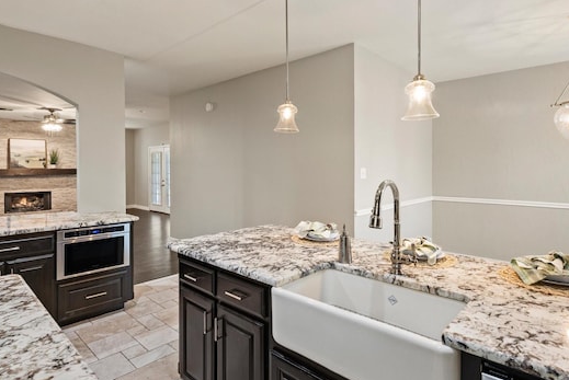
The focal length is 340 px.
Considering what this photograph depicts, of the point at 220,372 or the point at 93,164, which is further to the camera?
the point at 93,164

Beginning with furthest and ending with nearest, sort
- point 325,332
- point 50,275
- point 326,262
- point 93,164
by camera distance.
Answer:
point 93,164 > point 50,275 > point 326,262 > point 325,332

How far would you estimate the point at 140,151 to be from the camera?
1132 centimetres

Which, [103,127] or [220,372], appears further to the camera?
[103,127]

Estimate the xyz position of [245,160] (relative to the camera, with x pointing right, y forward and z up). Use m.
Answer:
(-0.57, 4.83, 0.42)

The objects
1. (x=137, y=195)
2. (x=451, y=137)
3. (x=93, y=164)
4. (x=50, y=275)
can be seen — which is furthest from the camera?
(x=137, y=195)

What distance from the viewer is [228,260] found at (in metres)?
1.73

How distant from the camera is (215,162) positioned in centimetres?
535

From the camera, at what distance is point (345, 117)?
3673 millimetres

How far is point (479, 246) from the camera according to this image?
5.12 metres

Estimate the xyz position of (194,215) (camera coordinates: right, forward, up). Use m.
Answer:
(-1.54, 5.74, -0.43)

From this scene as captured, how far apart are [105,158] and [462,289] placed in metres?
3.65

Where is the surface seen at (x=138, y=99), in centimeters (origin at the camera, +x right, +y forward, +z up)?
(-283, 652, 176)

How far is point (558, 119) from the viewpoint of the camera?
324cm

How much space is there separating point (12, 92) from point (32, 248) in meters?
4.18

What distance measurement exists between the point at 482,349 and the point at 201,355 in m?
1.47

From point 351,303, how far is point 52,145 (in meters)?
9.85

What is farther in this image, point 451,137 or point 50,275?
point 451,137

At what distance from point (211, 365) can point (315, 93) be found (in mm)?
3062

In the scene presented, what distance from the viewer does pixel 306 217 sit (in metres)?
4.08

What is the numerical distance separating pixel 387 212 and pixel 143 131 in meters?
9.47

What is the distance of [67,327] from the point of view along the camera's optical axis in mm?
2950

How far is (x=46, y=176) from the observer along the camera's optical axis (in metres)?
8.70
